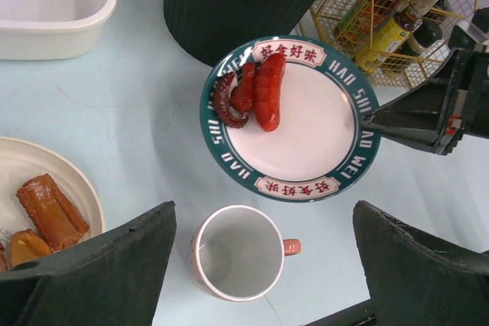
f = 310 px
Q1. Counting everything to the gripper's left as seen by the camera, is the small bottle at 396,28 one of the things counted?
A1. No

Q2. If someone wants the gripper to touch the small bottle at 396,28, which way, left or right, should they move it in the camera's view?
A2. Right

